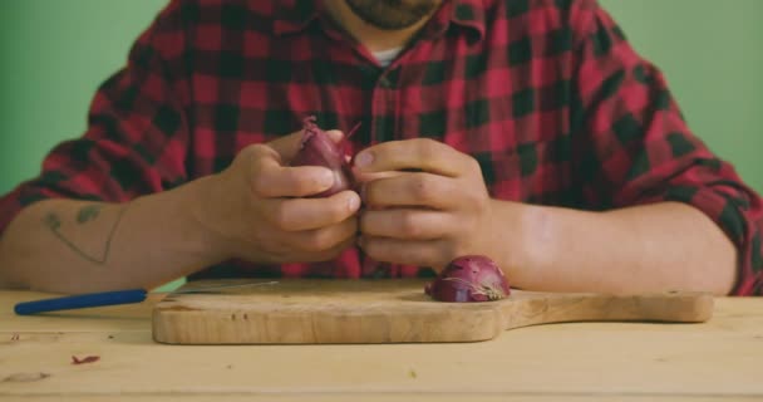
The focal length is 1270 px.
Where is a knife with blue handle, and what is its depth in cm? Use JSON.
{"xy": [109, 299], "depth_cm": 98.5}
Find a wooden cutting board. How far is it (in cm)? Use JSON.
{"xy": [387, 310], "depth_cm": 91.2}
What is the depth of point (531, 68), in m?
1.36
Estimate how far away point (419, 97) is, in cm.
133.9
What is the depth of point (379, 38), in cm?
135.3
